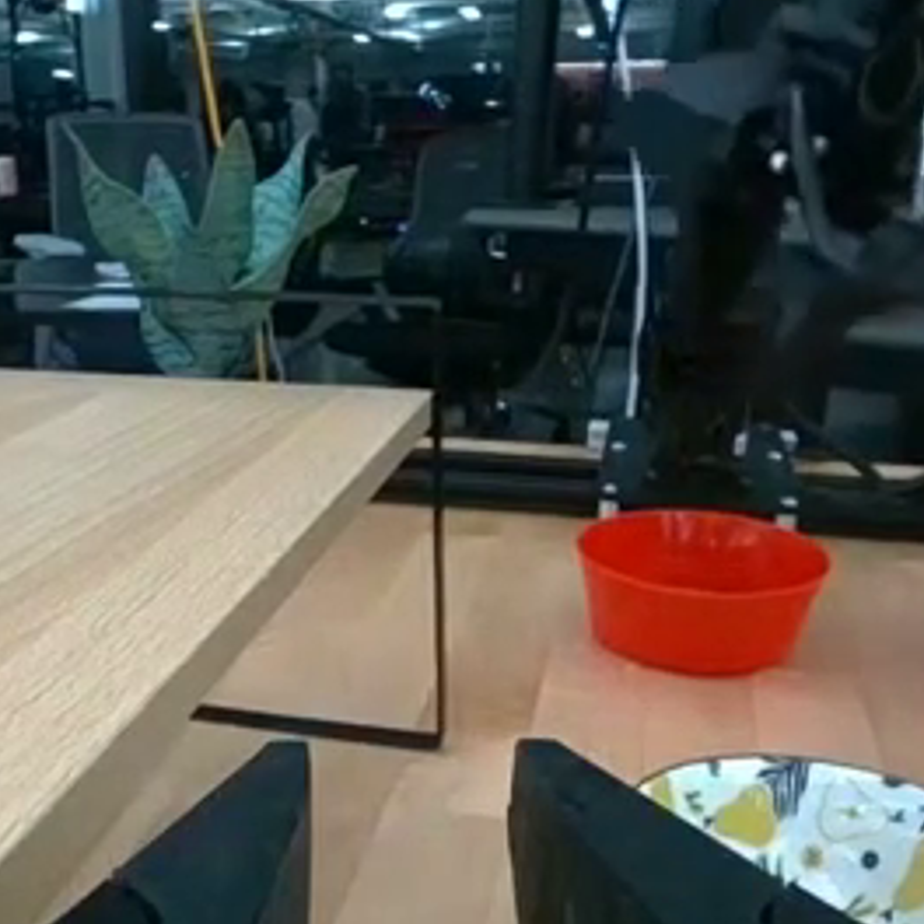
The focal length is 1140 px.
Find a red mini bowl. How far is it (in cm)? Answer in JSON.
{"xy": [698, 614], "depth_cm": 52.3}
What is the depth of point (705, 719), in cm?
50.0
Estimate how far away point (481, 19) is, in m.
2.822
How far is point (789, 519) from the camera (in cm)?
71.7
